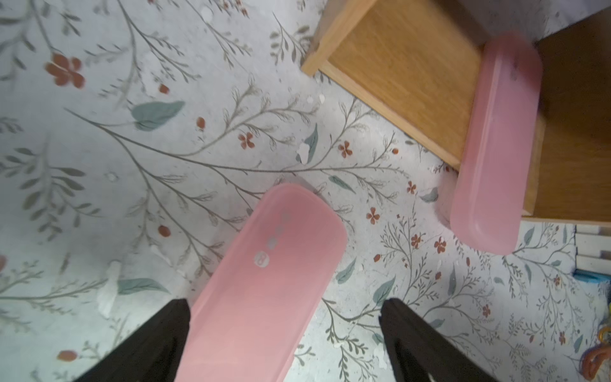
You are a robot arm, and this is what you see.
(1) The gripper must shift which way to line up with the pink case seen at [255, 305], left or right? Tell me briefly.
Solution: Going by the photo, left.
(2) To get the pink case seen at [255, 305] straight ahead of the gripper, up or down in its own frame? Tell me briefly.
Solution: It's down in the gripper's frame.
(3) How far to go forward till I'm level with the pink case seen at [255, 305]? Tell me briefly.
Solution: The pink case seen at [255, 305]: 3.6 cm.
